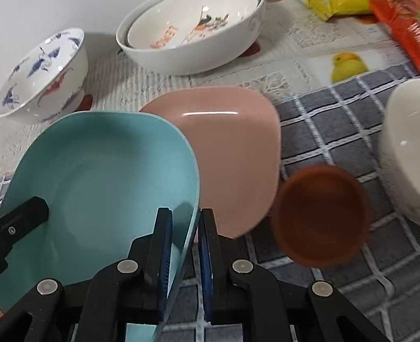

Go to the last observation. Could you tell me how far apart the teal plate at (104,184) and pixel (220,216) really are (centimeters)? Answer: About 9.2 centimeters.
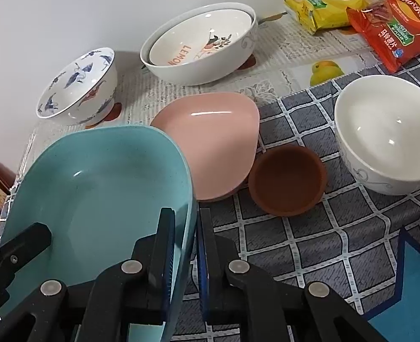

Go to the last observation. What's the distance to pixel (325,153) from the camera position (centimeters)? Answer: About 25.5 centimeters.
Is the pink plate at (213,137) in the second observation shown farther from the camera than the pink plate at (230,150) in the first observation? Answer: Yep.
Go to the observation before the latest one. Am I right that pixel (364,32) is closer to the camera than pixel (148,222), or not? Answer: Nope.
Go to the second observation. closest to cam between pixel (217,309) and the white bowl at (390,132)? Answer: Pixel (217,309).
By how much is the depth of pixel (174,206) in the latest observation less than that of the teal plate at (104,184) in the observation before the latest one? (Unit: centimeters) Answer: 2.2 centimeters.
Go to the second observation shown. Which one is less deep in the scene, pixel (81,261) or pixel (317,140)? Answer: Pixel (81,261).
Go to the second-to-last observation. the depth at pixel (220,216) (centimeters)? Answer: About 20.3 centimeters.
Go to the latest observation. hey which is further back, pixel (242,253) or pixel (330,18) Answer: Pixel (330,18).
